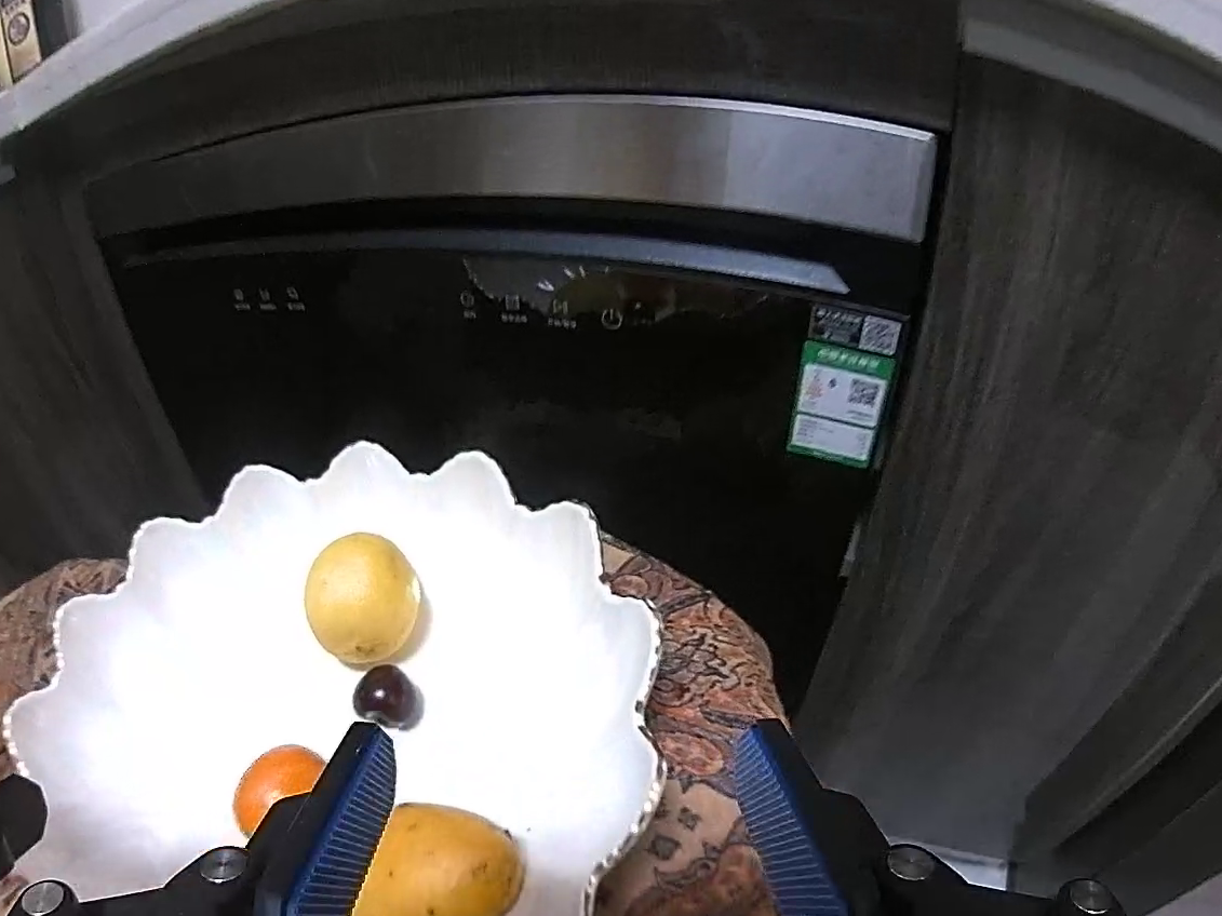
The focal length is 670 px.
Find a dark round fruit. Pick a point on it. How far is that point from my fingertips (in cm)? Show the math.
Where the fingertips would meet: at (568, 739), depth ≈ 12.9 cm
Dark round fruit: at (383, 697), depth ≈ 27.4 cm
Ahead = object depth − fingertip depth = 27.4 − 12.9 = 14.5 cm
Right of the fingertips ≈ -7.8 cm
Down from the fingertips ≈ 2.4 cm
Distance = √(ahead² + right² + down²) = √(14.5² + (-7.8)² + 2.4²) = 16.6 cm
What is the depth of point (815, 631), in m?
0.429
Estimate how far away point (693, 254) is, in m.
0.286
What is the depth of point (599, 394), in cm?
36.3
